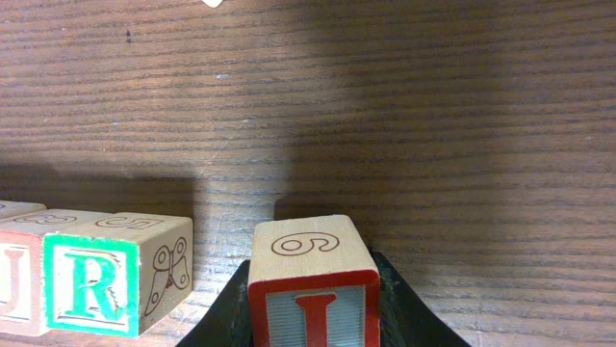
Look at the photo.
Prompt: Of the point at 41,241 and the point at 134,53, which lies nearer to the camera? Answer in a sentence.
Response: It's the point at 41,241.

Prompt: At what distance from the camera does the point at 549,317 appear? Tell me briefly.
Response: 9.7 cm from the camera.

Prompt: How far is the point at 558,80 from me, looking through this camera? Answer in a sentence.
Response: It's about 9.3 cm away.

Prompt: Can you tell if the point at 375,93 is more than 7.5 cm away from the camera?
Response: Yes

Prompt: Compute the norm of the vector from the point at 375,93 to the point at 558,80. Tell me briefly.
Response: Best guess: 5.4 cm.

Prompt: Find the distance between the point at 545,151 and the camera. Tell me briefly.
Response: 9.5 cm.

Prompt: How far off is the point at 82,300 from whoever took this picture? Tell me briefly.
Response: 8.6 cm.

